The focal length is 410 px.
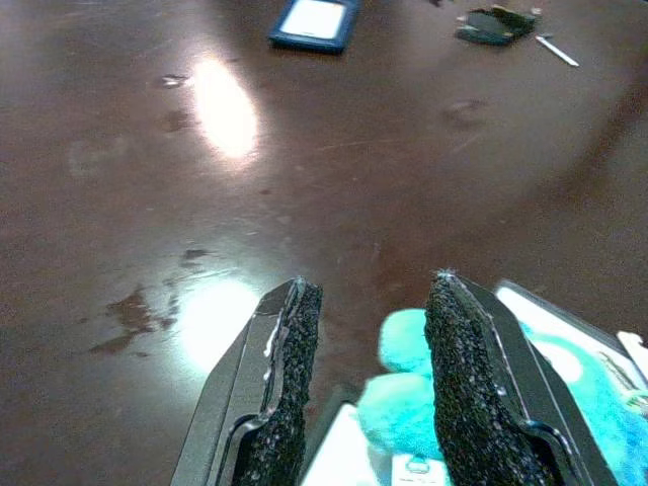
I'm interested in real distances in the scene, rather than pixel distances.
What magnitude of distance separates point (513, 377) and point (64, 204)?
0.271m

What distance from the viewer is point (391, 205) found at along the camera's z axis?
0.257m

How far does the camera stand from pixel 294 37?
0.363 m

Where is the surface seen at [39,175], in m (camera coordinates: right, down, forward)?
(-0.189, -0.043, 0.267)

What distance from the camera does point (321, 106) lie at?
0.318m

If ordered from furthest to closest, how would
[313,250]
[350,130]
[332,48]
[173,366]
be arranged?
[332,48], [350,130], [313,250], [173,366]

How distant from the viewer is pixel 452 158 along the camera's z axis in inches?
11.18

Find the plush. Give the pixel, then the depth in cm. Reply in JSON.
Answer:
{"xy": [401, 410], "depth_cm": 13.9}

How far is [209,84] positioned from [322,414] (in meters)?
0.275

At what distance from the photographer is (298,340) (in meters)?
0.088

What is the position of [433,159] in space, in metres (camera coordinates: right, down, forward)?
(0.073, -0.057, 0.283)

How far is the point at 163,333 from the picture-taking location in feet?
0.663

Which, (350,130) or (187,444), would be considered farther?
(350,130)

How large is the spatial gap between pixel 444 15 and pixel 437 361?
0.423 meters

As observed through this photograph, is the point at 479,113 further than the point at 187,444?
Yes

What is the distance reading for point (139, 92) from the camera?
12.97 inches

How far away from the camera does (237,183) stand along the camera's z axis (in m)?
0.266

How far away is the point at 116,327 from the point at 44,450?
0.187 feet
